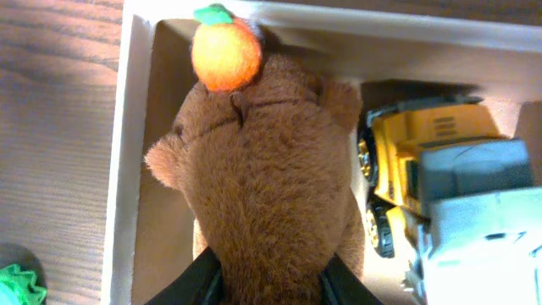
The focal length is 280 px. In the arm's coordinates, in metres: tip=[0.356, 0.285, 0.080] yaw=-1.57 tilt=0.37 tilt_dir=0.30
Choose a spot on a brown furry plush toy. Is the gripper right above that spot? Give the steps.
Brown furry plush toy: at (251, 155)
Going straight down, the gripper lands at: (267, 252)
Error right in the picture: about -0.003 m
Error up in the picture: about 0.035 m
Picture right, in the arm's axes = (cos(yaw), sin(yaw)) = (cos(-1.57), sin(-1.57)) = (0.001, -1.000)
Picture up, in the arm's axes = (-sin(yaw), cos(yaw)) = (1.000, 0.001)
Move = error right * picture right + error up * picture up = -0.003 * (0.001, -1.000) + 0.035 * (1.000, 0.001) = (0.035, 0.003) m
Target = tip + move = (0.356, 0.285) + (0.035, 0.003) = (0.391, 0.288) m
Distance to move = sqrt(0.035^2 + 0.003^2) = 0.035 m
Lined up (within 0.02 m)? 0.035 >= 0.02, so no
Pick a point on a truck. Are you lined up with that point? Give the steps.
Truck: at (452, 213)
Going straight down, the gripper lands at: (267, 252)
Error right in the picture: about 0.064 m
Error up in the picture: about 0.014 m
Picture right, in the arm's axes = (cos(yaw), sin(yaw)) = (cos(-1.57), sin(-1.57)) = (0.001, -1.000)
Picture up, in the arm's axes = (-sin(yaw), cos(yaw)) = (1.000, 0.001)
Move = error right * picture right + error up * picture up = 0.064 * (0.001, -1.000) + 0.014 * (1.000, 0.001) = (0.014, -0.064) m
Target = tip + move = (0.356, 0.285) + (0.014, -0.064) = (0.370, 0.221) m
Distance to move = sqrt(0.014^2 + (-0.064)^2) = 0.066 m
Lined up (within 0.02 m)? 0.066 >= 0.02, so no
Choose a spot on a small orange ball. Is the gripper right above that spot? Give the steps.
Small orange ball: at (226, 49)
Going straight down, the gripper lands at: (267, 252)
Error right in the picture: about -0.012 m
Error up in the picture: about 0.067 m
Picture right, in the arm's axes = (cos(yaw), sin(yaw)) = (cos(-1.57), sin(-1.57)) = (0.001, -1.000)
Picture up, in the arm's axes = (-sin(yaw), cos(yaw)) = (1.000, 0.001)
Move = error right * picture right + error up * picture up = -0.012 * (0.001, -1.000) + 0.067 * (1.000, 0.001) = (0.067, 0.012) m
Target = tip + move = (0.356, 0.285) + (0.067, 0.012) = (0.423, 0.297) m
Distance to move = sqrt(0.067^2 + 0.012^2) = 0.068 m
Lined up (within 0.02 m)? 0.068 >= 0.02, so no
